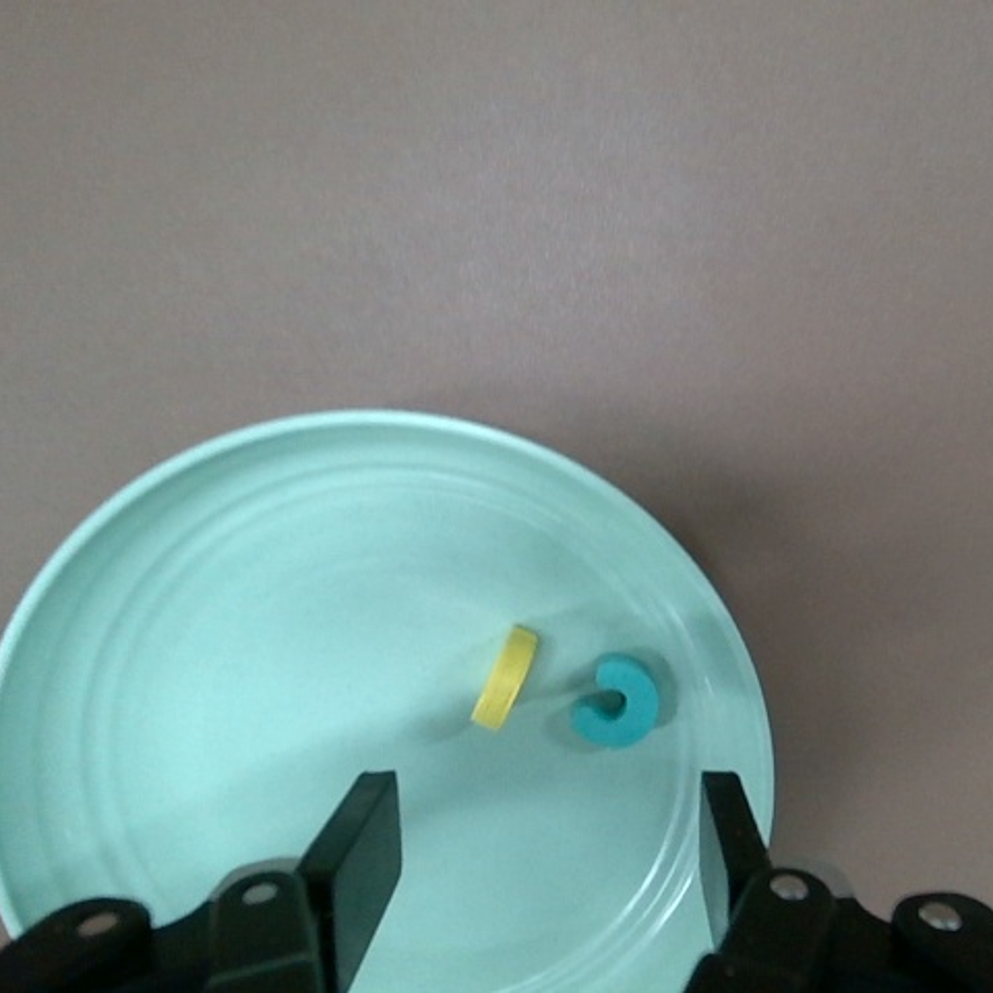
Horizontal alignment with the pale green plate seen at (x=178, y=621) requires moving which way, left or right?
Left
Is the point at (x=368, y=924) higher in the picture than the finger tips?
No
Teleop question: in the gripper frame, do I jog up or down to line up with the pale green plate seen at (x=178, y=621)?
Up
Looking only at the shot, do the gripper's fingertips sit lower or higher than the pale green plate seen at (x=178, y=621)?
Lower
